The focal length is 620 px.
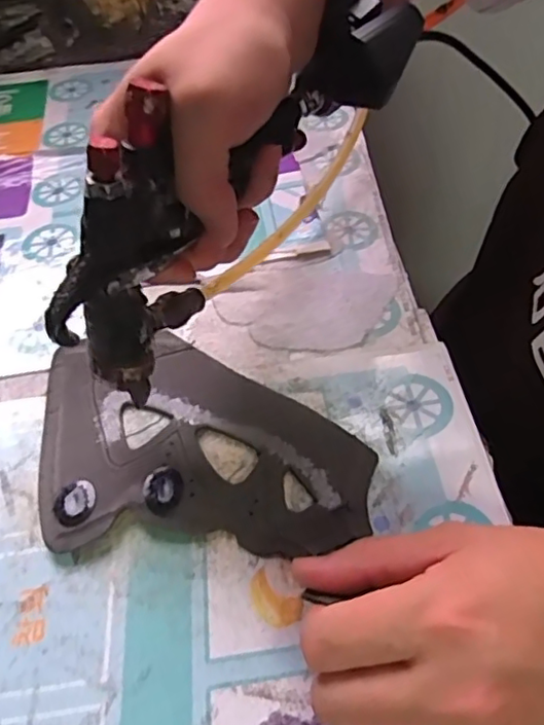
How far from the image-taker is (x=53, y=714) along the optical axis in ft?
0.848

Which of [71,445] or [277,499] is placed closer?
[277,499]

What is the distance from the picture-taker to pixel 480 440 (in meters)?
0.312

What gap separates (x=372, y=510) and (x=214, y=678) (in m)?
0.100

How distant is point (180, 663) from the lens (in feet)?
0.869

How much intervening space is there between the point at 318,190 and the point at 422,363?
0.147 meters

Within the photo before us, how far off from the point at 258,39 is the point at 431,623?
0.740ft

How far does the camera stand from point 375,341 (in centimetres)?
36.3

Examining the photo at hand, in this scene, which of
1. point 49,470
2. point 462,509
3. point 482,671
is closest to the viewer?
point 482,671

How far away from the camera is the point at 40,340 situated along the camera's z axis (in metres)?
0.388

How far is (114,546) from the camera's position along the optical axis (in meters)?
0.301

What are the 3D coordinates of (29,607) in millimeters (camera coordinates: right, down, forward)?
(-107, 109, 286)

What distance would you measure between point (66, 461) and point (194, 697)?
0.442 feet

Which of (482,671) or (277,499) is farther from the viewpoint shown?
(277,499)

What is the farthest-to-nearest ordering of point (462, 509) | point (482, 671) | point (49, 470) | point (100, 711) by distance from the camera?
1. point (49, 470)
2. point (462, 509)
3. point (100, 711)
4. point (482, 671)

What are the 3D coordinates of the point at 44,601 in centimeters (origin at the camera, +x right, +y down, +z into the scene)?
(-10.1, 10.7, 28.7)

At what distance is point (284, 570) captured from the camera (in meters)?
0.284

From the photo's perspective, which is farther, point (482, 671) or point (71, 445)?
point (71, 445)

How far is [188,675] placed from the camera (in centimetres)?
26.1

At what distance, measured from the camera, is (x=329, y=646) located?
212mm

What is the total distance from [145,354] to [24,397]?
0.110 metres

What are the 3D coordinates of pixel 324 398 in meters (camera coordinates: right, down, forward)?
(0.030, 0.020, 0.342)

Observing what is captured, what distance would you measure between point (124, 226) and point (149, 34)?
1.718 feet
